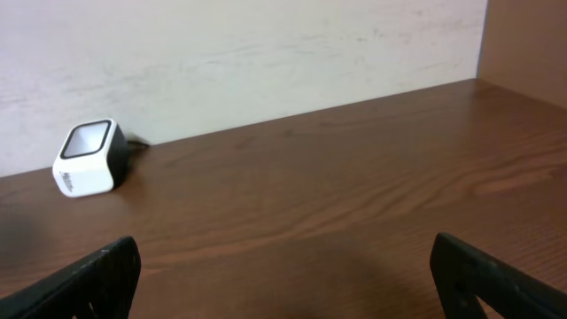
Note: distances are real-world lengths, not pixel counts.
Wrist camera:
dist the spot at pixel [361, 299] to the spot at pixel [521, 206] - 21.4 centimetres
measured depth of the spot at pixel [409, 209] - 33.3 centimetres
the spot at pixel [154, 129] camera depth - 58.7 centimetres
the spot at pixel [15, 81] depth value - 50.6 centimetres
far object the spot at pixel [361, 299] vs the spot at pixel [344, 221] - The spot at pixel [344, 221]
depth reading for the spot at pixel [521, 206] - 31.1 centimetres
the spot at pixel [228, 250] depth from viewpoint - 32.3 centimetres
